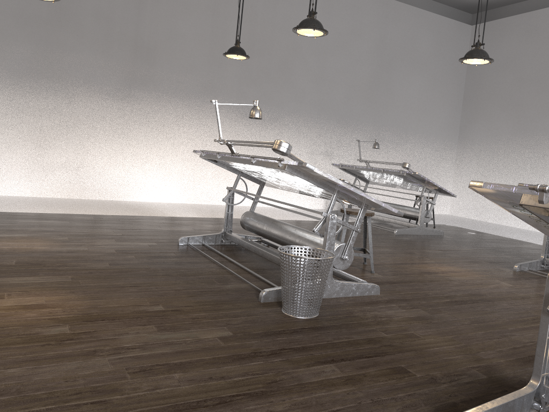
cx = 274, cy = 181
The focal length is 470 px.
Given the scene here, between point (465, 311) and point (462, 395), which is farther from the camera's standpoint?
point (465, 311)

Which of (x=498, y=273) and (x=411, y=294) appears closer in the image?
(x=411, y=294)

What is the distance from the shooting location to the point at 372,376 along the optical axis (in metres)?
2.11

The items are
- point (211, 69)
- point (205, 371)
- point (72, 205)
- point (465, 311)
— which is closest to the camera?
point (205, 371)

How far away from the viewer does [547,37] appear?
928 centimetres

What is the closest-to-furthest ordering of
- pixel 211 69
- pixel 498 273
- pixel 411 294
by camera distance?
1. pixel 411 294
2. pixel 498 273
3. pixel 211 69

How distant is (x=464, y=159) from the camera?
10.8 m

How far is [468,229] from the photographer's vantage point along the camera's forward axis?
8383mm

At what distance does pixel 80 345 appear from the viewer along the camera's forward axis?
2.13 meters

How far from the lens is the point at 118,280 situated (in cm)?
316

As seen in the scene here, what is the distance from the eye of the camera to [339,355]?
2305mm

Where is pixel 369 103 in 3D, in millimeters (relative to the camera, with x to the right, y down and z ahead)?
(1933, -1581, 9643)

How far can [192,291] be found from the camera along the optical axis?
10.2 ft

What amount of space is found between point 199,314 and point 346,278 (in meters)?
1.34

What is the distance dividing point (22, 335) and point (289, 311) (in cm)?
144

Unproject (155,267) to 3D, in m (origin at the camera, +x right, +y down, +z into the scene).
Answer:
(-0.90, 0.65, 3.58)

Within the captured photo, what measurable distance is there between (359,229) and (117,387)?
2.04 meters

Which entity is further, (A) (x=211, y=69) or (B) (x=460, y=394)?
(A) (x=211, y=69)

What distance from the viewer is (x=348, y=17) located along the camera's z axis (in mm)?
9207

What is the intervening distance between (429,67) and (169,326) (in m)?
9.39

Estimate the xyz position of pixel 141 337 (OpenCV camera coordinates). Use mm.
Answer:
(-637, 751, 2280)

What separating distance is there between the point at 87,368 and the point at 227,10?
7089mm

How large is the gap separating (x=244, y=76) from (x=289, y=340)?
6440mm
